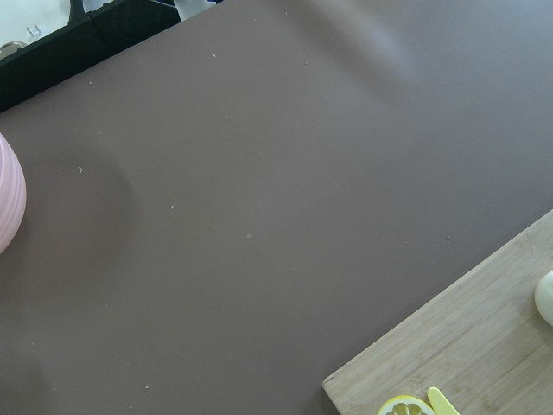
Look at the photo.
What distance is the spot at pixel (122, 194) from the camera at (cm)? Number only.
45.7
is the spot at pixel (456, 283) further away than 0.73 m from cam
No.
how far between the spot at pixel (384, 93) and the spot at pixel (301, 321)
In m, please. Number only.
0.288
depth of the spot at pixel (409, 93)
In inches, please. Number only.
19.2
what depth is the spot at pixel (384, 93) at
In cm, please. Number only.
48.9
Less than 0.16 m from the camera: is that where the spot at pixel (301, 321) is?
No.
